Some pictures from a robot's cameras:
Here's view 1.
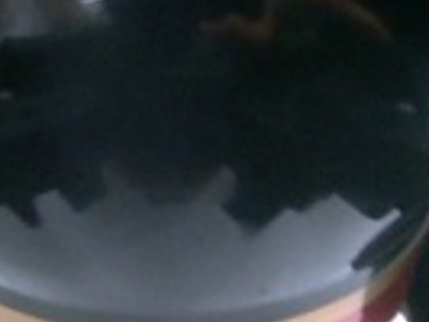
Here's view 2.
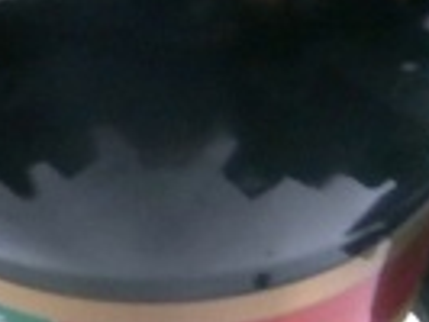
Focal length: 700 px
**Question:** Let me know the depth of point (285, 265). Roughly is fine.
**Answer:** 0.06 metres

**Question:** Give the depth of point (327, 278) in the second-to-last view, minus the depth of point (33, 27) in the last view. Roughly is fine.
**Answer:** 0.02 metres

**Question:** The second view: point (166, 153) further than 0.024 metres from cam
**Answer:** yes

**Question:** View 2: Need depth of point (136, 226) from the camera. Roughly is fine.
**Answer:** 0.05 metres

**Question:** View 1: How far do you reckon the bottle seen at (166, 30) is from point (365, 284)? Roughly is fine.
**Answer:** 0.04 metres

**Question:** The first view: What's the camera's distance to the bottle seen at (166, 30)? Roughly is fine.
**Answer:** 0.04 metres

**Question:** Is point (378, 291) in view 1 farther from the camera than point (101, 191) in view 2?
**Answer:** yes

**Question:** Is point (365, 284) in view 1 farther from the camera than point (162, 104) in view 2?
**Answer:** yes

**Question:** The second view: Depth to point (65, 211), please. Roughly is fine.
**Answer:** 0.05 metres

